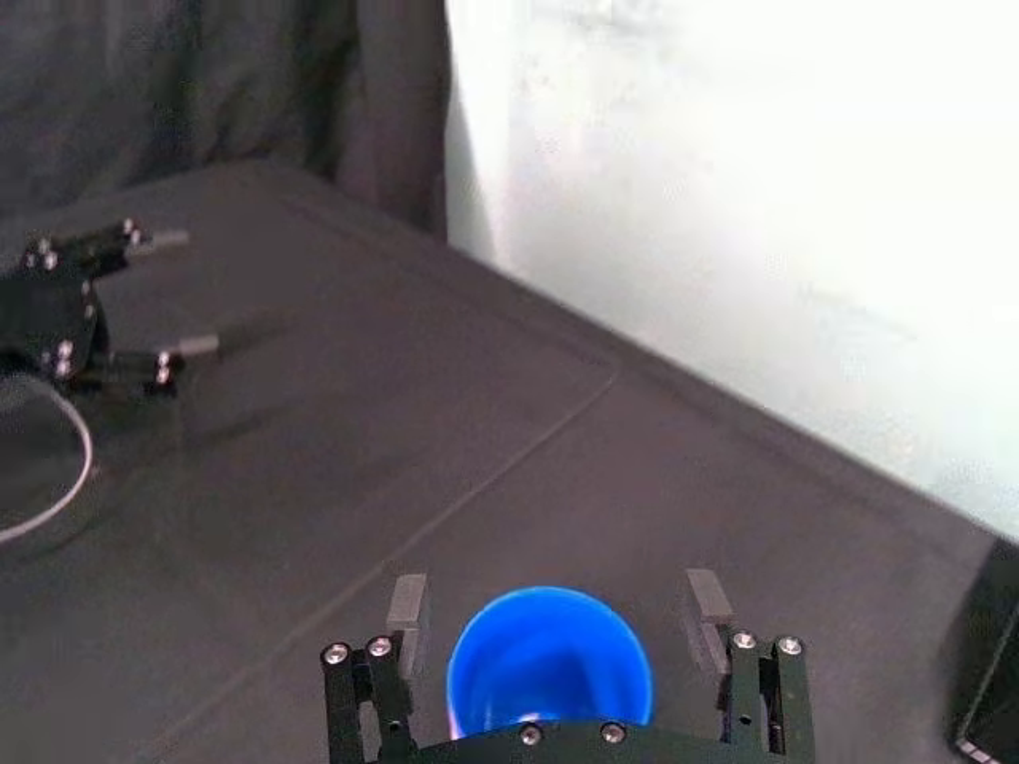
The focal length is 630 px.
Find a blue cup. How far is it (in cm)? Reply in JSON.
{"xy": [546, 653], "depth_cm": 23.7}
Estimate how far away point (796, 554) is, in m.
0.357
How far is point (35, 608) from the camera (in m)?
0.321
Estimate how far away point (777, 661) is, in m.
0.146
